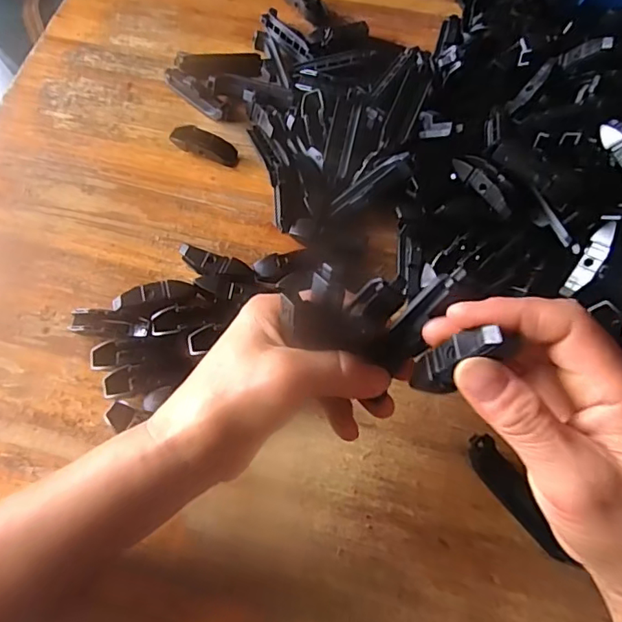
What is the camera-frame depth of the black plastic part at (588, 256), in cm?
31.0
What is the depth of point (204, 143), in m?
0.385
